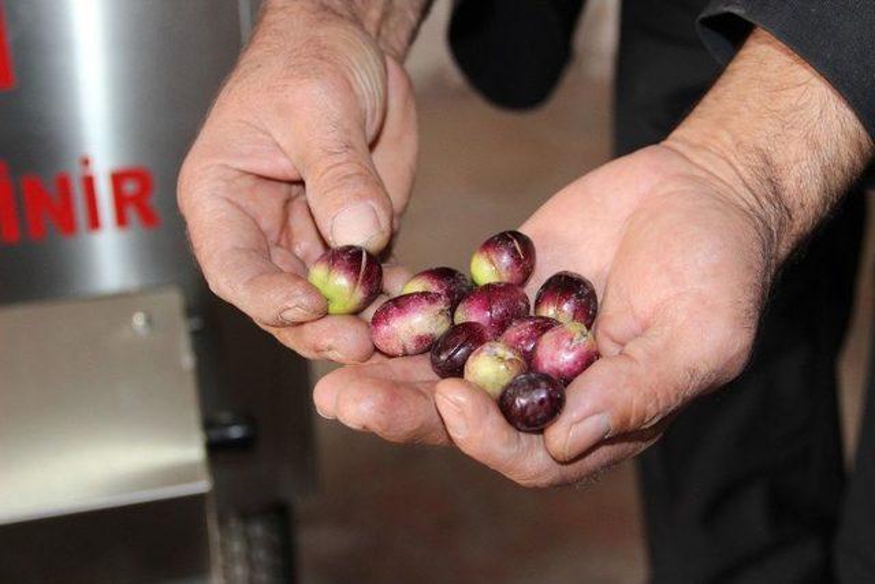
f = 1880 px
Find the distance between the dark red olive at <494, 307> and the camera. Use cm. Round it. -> Approx. 55 centimeters
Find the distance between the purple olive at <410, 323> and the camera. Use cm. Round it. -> Approx. 54 centimeters
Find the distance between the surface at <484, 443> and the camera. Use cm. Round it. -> Approx. 50 centimeters
